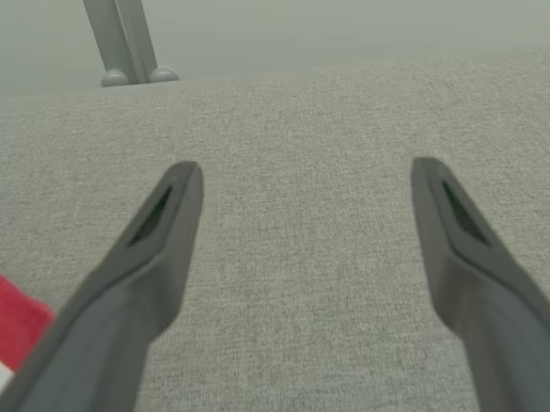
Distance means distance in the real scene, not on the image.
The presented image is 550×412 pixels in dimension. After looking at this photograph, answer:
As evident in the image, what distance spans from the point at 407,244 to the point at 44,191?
0.20 meters

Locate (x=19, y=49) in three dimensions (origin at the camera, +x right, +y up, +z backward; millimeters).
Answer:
(-342, 210, -695)

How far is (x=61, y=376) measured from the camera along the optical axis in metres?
0.07

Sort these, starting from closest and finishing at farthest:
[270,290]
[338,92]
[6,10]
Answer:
[270,290] → [338,92] → [6,10]

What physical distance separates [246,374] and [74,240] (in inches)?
4.67

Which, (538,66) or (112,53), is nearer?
(538,66)

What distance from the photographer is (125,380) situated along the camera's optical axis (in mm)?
76

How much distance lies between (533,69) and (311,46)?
1.159 feet

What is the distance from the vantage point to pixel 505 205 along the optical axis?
0.876ft

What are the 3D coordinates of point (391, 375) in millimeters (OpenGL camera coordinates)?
(45, -63, -209)

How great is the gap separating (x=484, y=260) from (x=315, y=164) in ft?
0.74

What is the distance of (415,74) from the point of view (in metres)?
0.39

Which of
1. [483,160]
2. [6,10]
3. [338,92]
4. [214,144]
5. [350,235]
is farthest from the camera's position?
[6,10]

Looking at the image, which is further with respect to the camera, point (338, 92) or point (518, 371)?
point (338, 92)

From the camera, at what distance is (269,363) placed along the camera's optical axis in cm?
21.7

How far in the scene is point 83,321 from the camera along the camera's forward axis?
75 mm

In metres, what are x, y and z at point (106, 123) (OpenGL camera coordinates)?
(-0.117, 0.058, -0.369)

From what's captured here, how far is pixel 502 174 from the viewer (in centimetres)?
28.6

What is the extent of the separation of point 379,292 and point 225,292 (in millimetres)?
68

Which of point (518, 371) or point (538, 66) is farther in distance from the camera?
point (538, 66)

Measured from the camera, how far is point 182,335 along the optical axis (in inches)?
9.04

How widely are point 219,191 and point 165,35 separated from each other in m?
0.46

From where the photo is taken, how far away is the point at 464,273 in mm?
84
